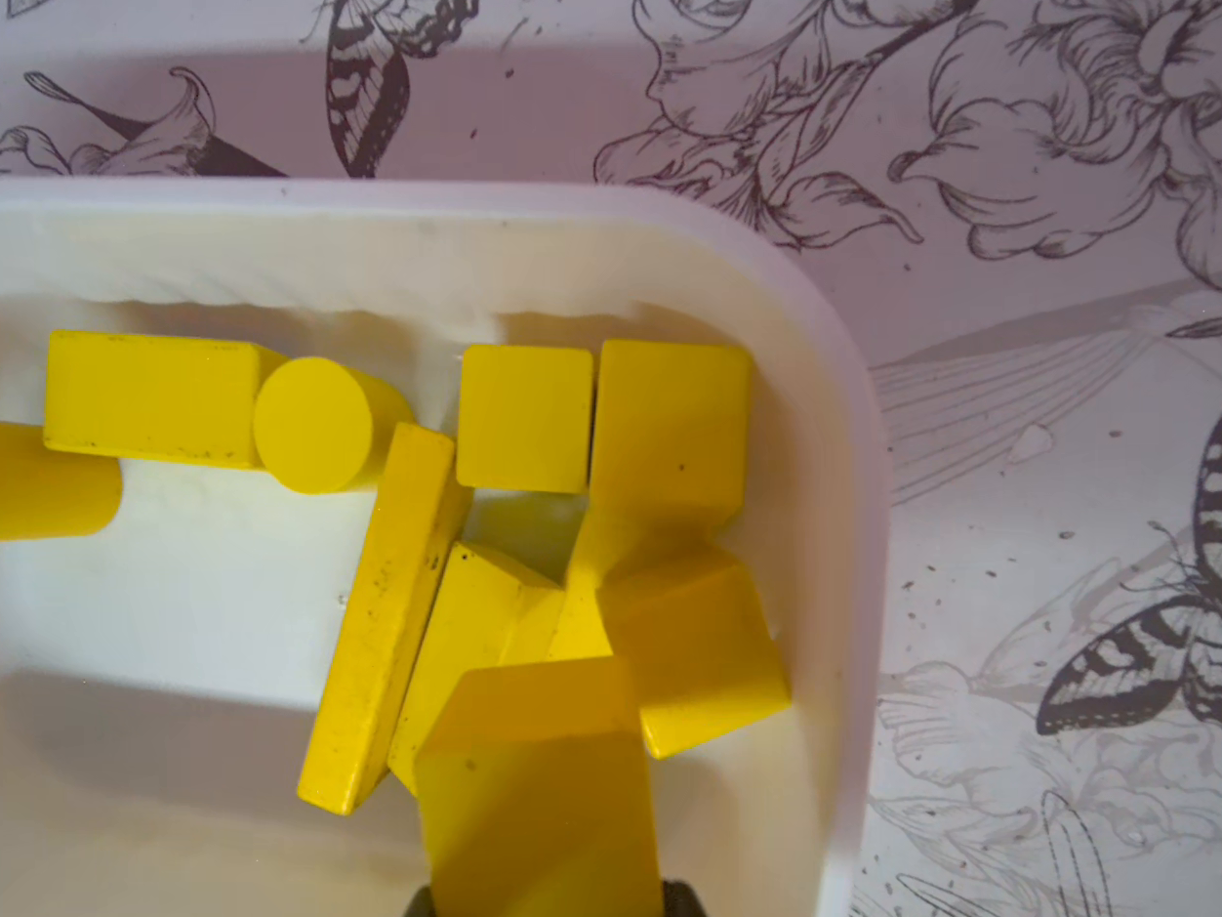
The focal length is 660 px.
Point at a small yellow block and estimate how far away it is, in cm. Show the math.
Position in the image: (536, 763)
Opposite edges: (423, 829), (650, 805)
Span in pixels = sqrt((650 - 423)^2 + (829 - 805)^2) = 228 px
True span: about 3.0 cm
Depth = focal length * true span / span in pixels = 660 * 3.0 / 228 = 8.7 cm
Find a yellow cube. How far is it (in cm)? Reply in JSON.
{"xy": [522, 437], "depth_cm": 14.7}
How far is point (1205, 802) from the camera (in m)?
0.16
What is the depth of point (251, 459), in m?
0.16
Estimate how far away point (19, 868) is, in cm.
17.6
